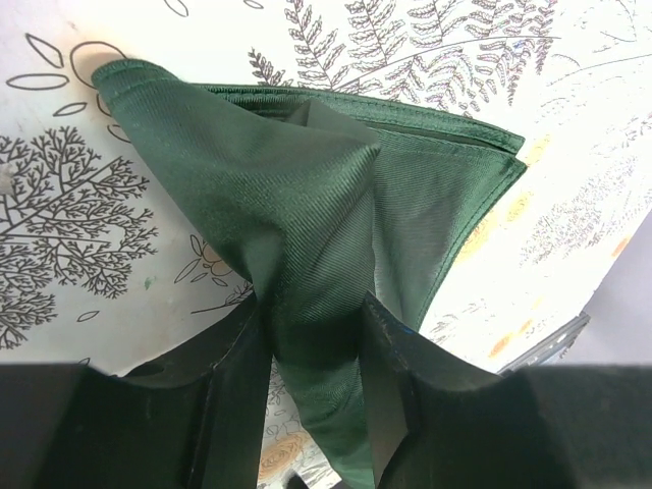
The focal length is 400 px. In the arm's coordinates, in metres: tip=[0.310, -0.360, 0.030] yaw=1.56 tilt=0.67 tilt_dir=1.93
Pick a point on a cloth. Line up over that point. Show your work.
Cloth: at (331, 198)
Where the gripper would land: (314, 296)
Error right in the image ≈ -0.007 m, after correcting for the viewing angle (in raw pixels, the point is right of the landing spot)
Error up in the image ≈ 0.053 m
Image right, in the arm's axes = (cos(yaw), sin(yaw)) = (cos(1.56), sin(1.56)) = (0.011, 1.000)
Image up, in the arm's axes = (-sin(yaw), cos(yaw)) = (-1.000, 0.011)
Move = error right · image right + error up · image up = -0.007 · (0.011, 1.000) + 0.053 · (-1.000, 0.011) = (-0.053, -0.006) m
Target = tip + move = (0.310, -0.360) + (-0.053, -0.006) = (0.257, -0.366) m
Length of the move = √((-0.053)² + (-0.006)²) = 0.053 m
Lined up before the move (within 0.02 m)? 0.053 ≥ 0.02, so no
